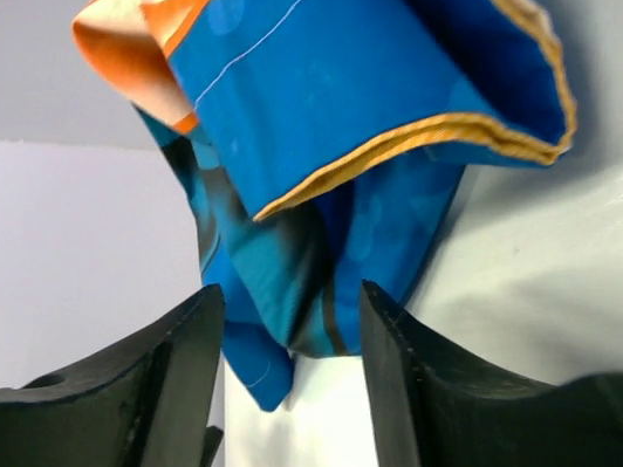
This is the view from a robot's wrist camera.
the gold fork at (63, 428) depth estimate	Not visible
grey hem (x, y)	Grey hem not found
